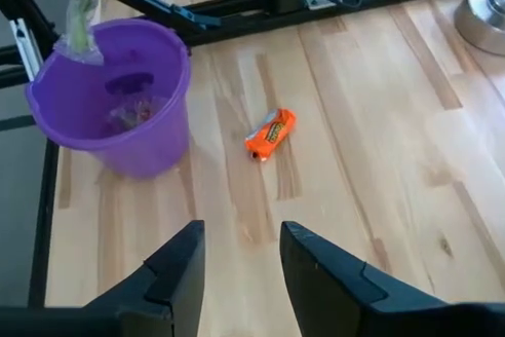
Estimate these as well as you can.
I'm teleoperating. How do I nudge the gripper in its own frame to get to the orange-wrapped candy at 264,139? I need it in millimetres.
43 mm right / 38 mm down / 315 mm forward
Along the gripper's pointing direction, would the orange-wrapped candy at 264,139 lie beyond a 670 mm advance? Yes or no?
no
